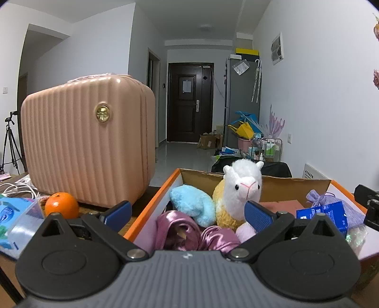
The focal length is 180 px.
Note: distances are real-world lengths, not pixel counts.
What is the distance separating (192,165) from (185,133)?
1840 mm

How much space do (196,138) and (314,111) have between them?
3.71 metres

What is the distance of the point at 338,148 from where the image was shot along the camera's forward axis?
77.6 cm

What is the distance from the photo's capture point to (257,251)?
60 mm

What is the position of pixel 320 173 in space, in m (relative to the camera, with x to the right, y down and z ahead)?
(0.896, 0.097, 0.957)

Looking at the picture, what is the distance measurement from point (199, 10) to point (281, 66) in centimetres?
188.6

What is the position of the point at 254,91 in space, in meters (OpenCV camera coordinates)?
(1.041, -1.058, 2.538)

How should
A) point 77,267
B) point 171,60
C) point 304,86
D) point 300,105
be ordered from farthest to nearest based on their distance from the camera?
point 171,60
point 300,105
point 304,86
point 77,267

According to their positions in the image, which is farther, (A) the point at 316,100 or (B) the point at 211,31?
(B) the point at 211,31

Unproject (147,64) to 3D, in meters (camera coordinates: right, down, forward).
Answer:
(-0.775, -1.758, 2.923)

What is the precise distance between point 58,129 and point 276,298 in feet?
1.15

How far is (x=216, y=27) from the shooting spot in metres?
2.94

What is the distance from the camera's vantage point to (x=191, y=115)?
14.784 ft

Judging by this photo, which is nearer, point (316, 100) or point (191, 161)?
point (316, 100)

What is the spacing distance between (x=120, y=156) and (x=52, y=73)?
3.57m

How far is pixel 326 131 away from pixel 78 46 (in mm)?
3521

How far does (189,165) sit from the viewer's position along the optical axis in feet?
9.83

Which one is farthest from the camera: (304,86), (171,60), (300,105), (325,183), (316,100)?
(171,60)

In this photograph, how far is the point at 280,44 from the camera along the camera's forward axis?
1.47 meters

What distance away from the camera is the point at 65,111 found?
0.791ft

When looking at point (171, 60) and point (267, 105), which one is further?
point (171, 60)

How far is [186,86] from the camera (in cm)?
430.4

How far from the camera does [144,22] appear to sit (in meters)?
2.38
